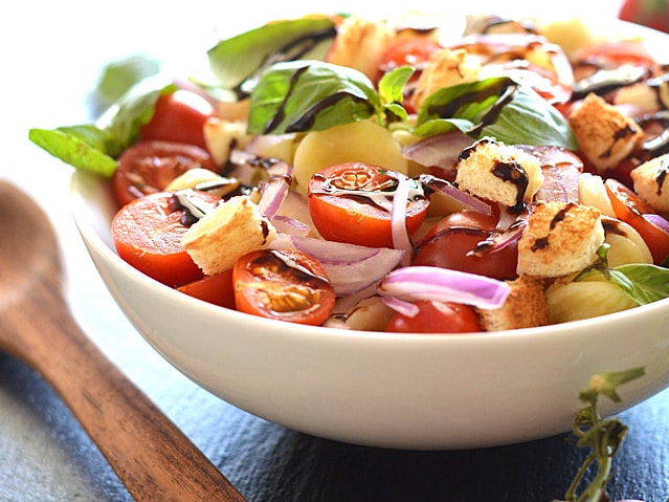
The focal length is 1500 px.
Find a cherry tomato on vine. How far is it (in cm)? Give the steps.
Pixel: (361, 203)
Edge pixels: (308, 197), (426, 211)
Size in pixels = sqrt((426 - 308)^2 + (211 - 197)^2) = 119 px
Real size: about 3.6 cm
Distance = focal length * real size / size in pixels = 1500 * 3.6 / 119 = 45.4 cm
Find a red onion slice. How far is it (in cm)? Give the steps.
Pixel: (444, 286)
Edge pixels: (381, 280), (508, 292)
Size in pixels = sqrt((508 - 381)^2 + (292 - 280)^2) = 128 px
Real size: about 3.6 cm
Distance = focal length * real size / size in pixels = 1500 * 3.6 / 128 = 42.2 cm
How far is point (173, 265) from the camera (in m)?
0.46
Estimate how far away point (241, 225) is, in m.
0.44
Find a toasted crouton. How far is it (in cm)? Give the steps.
Pixel: (227, 235)
Edge pixels: (190, 255), (263, 216)
Size in pixels = sqrt((263 - 190)^2 + (255 - 216)^2) = 83 px
Real size: about 2.4 cm
Distance = focal length * real size / size in pixels = 1500 * 2.4 / 83 = 43.4 cm
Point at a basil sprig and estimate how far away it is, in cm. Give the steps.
Pixel: (495, 114)
Edge pixels: (422, 104), (566, 123)
Size in pixels = sqrt((566 - 422)^2 + (123 - 104)^2) = 145 px
Real size: about 4.7 cm
Distance = focal length * real size / size in pixels = 1500 * 4.7 / 145 = 48.6 cm
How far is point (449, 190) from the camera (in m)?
0.46
